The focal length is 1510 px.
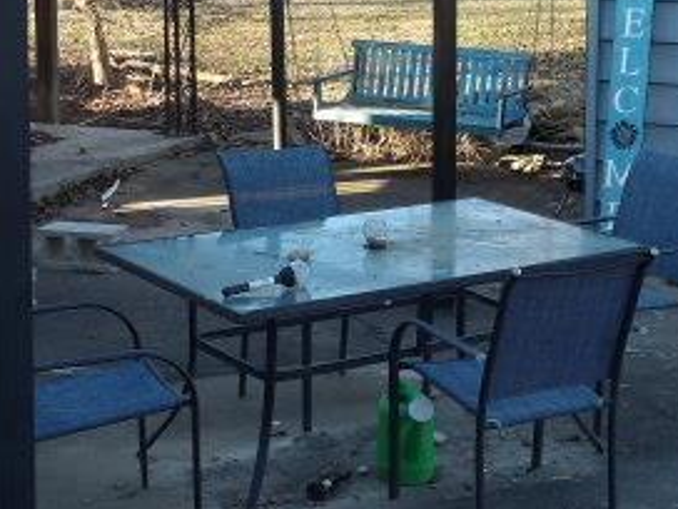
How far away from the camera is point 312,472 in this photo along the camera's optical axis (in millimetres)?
4936

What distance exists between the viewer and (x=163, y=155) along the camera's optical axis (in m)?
10.3

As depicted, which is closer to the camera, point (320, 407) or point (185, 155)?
point (320, 407)

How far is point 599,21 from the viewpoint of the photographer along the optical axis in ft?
24.6

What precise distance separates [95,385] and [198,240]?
3.13ft

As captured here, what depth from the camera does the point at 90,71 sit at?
13.7 meters

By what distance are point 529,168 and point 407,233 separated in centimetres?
428

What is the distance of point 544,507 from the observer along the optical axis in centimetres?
461

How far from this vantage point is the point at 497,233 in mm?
5441

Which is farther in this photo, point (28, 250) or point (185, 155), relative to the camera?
point (185, 155)

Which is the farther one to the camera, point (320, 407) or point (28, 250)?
point (320, 407)

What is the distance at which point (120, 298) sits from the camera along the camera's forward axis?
7.12m

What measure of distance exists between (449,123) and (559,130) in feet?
13.3

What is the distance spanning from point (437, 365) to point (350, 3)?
45.3ft

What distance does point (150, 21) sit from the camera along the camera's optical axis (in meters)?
16.7

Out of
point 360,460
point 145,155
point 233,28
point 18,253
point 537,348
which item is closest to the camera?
point 18,253

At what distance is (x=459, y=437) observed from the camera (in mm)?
5228

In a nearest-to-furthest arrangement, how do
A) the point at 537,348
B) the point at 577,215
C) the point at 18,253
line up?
the point at 18,253 → the point at 537,348 → the point at 577,215

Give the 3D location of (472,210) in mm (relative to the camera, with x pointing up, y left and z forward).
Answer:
(169, -518, 5865)

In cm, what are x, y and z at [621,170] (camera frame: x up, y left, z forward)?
(42, -142, 750)

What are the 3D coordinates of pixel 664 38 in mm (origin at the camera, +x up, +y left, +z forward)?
(1071, -1617, 7390)

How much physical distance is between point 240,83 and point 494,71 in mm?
3982

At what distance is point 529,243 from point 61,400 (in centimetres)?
175
